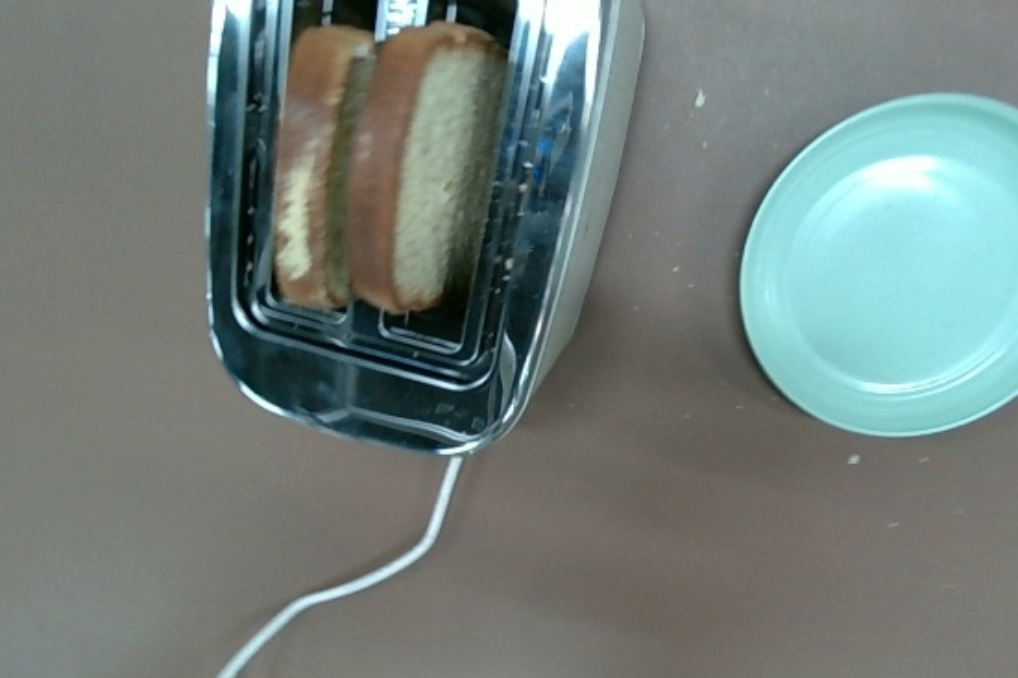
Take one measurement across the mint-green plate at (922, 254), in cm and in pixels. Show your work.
True size ≈ 19.8 cm
Edge pixels: (848, 119), (992, 408)
Size in the image = sqrt((992 - 848)^2 + (408 - 119)^2) = 323 px
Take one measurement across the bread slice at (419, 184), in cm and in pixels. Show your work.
True size ≈ 10.2 cm
Edge pixels: (404, 311), (439, 23)
Size in the image = sqrt((439 - 404)^2 + (311 - 23)^2) = 290 px
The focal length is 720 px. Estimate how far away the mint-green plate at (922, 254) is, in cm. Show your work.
Depth = focal length * true size / size in the image = 720 * 19.8 / 323 = 44.1 cm
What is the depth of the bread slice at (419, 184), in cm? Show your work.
Depth = focal length * true size / size in the image = 720 * 10.2 / 290 = 25.3 cm
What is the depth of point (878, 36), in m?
0.398
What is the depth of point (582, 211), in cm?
30.5
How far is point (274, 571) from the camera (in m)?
0.587
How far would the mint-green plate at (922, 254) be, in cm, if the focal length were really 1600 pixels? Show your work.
Depth = focal length * true size / size in the image = 1600 * 19.8 / 323 = 98.1 cm
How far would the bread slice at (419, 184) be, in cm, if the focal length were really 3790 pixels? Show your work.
Depth = focal length * true size / size in the image = 3790 * 10.2 / 290 = 133.3 cm
